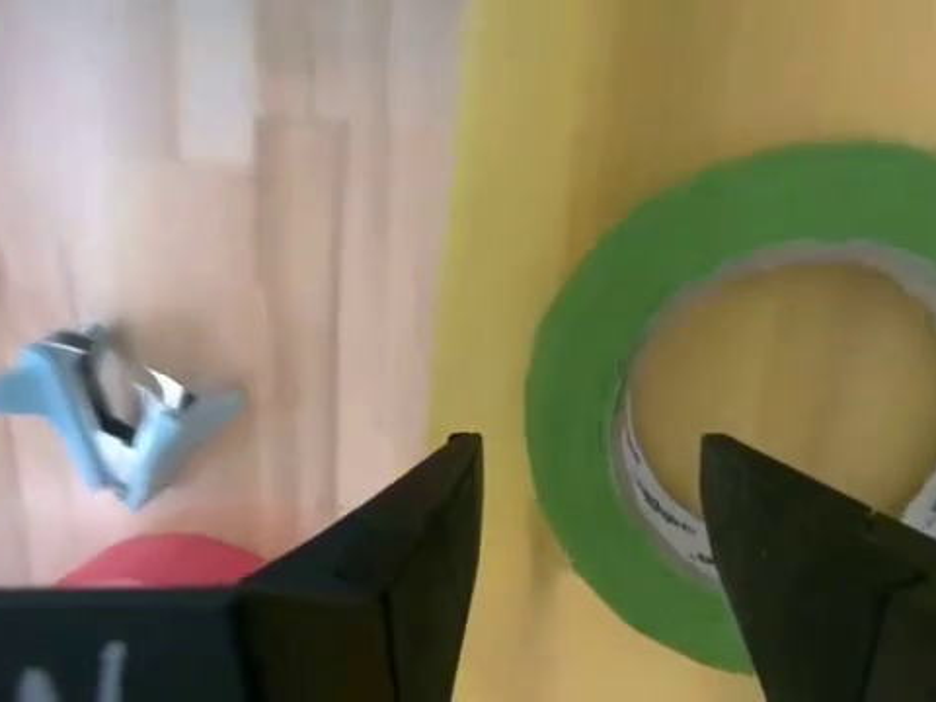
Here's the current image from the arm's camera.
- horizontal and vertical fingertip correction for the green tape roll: Right by 2.2 in, up by 1.6 in
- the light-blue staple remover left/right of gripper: Left
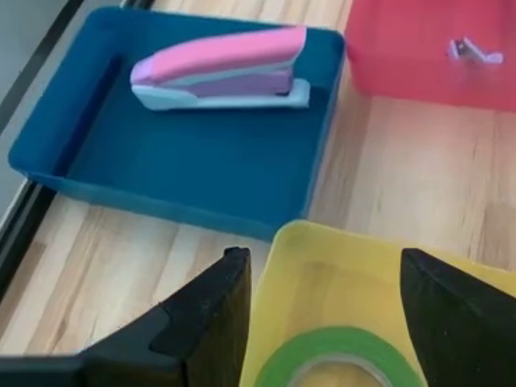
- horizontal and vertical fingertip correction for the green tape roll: Right by 0.9 in, down by 6.0 in
